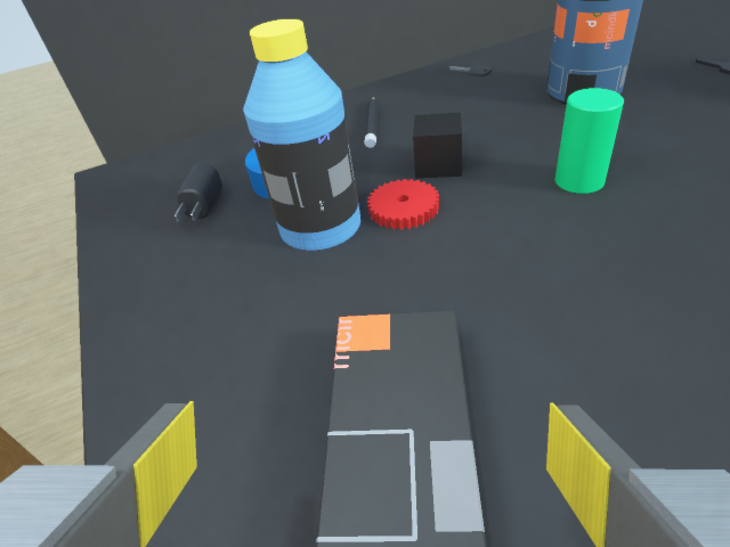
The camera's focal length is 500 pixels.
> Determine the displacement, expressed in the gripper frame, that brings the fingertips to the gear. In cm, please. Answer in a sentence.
The gear is 2.3 centimetres to the right, 5.1 centimetres up and 25.2 centimetres forward.
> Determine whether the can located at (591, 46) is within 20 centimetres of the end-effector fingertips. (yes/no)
No.
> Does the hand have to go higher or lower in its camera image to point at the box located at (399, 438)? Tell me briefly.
Down in the wrist-cam view.
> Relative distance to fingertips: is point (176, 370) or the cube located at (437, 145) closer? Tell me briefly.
The nearer one: point (176, 370).
